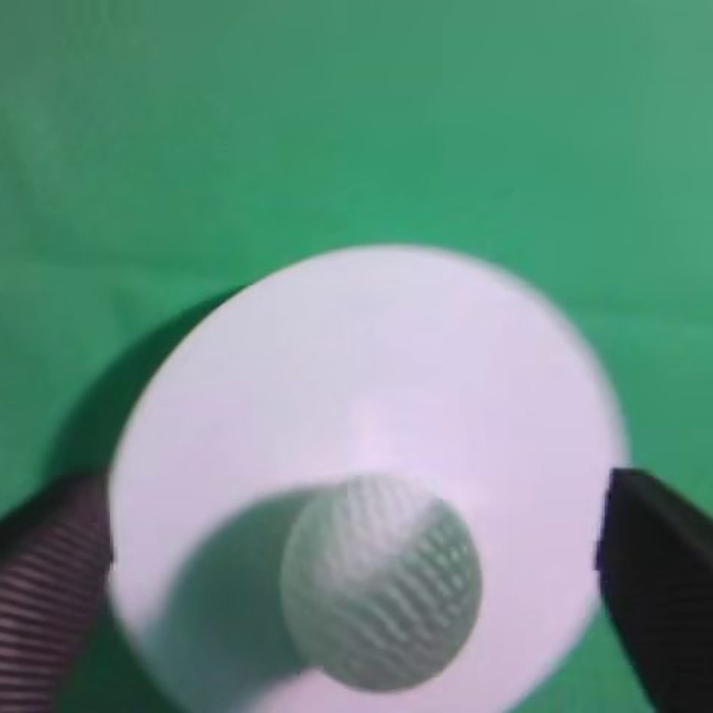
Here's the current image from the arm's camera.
Q1. From the wrist cam's point of view, where is the round white plate at <379, 357> relative to the gripper's aim, horizontally and vertically?
A1. Correction is 0.005 metres to the right and 0.004 metres up.

Q2. How far must the jaws travel forward to reach the level of the round white plate at <379, 357>?
A2. The round white plate at <379, 357> is 0.061 metres ahead.

